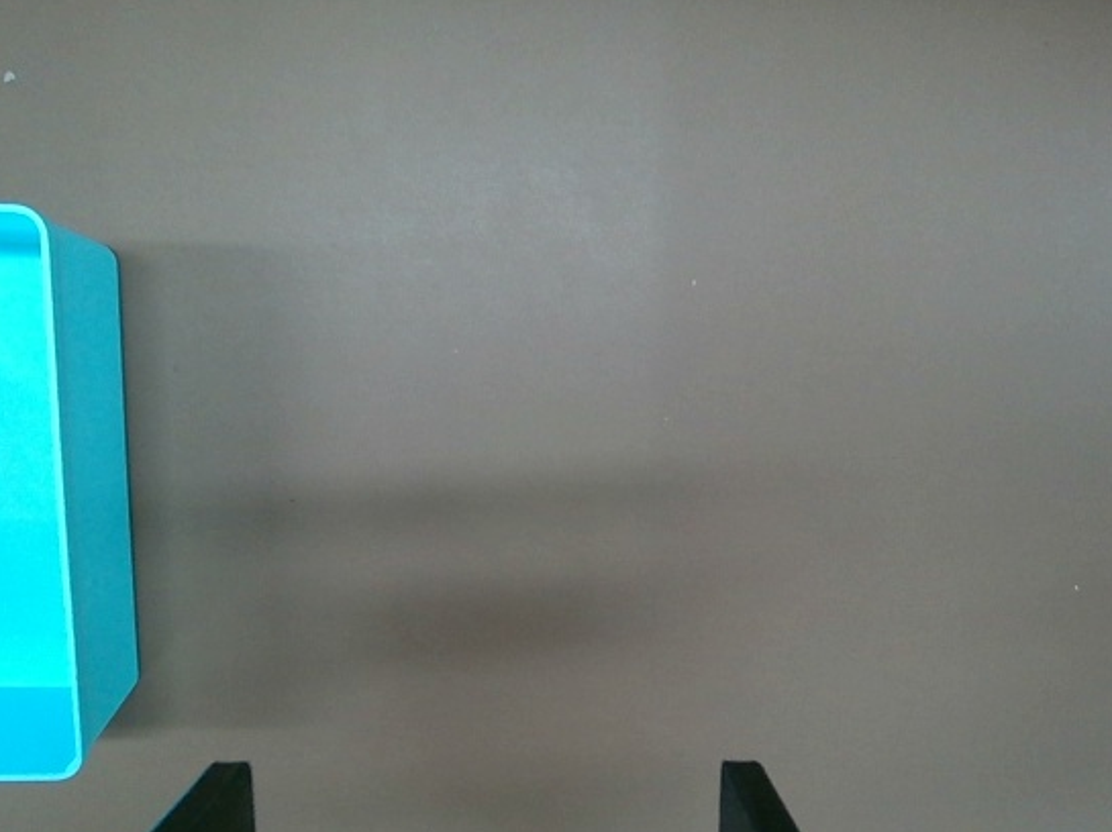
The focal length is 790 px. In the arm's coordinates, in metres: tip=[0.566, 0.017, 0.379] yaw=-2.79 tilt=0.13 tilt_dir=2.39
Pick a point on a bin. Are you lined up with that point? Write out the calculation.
Bin: at (84, 488)
Going straight down, the gripper lands at: (489, 451)
Gap right in the image ≈ -0.236 m
Gap up in the image ≈ -0.001 m
Image right, in the arm's axes = (cos(yaw), sin(yaw)) = (cos(-2.79), sin(-2.79)) = (-0.939, -0.344)
Image up, in the arm's axes = (-sin(yaw), cos(yaw)) = (0.344, -0.939)
Move = gap right × image right + gap up × image up = -0.236 × (-0.939, -0.344) + (-0.001) × (0.344, -0.939) = (0.221, 0.082) m
Goal = tip + move = (0.566, 0.017) + (0.221, 0.082) = (0.787, 0.099) m
Length of the move = √(0.221² + 0.082²) = 0.236 m
Lined up (within 0.02 m)? 0.236 ≥ 0.02, so no
